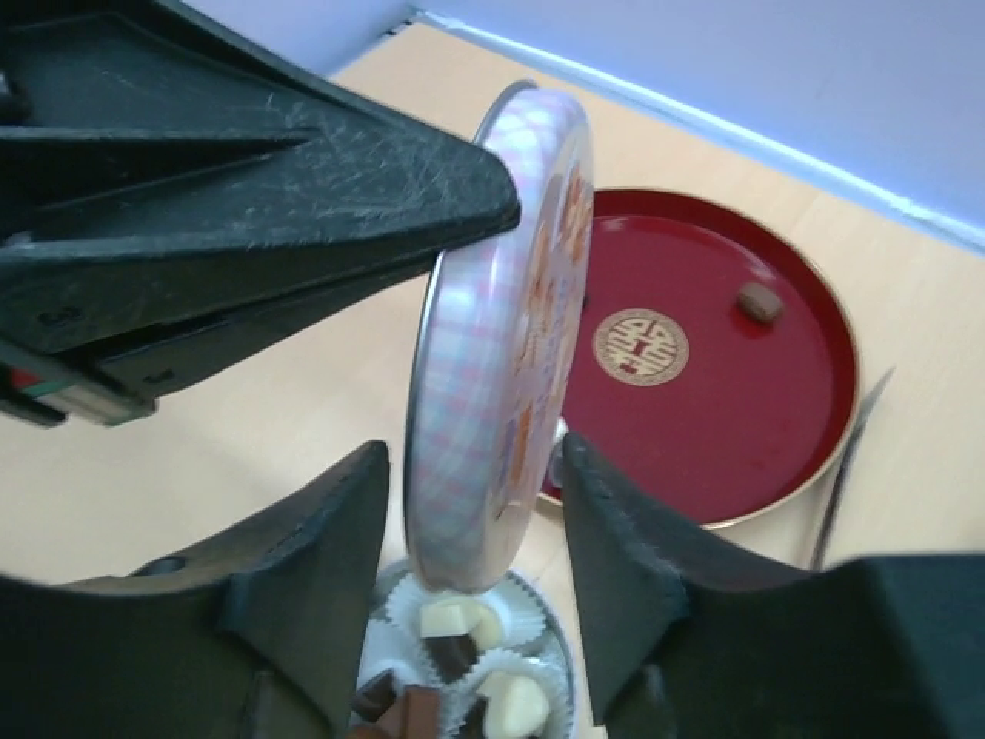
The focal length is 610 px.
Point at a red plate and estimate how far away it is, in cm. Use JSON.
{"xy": [801, 401], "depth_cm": 43.2}
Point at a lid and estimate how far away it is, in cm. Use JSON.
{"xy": [493, 339], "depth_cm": 11.5}
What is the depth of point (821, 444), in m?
0.409
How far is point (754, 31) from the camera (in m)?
0.531
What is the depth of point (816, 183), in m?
0.561
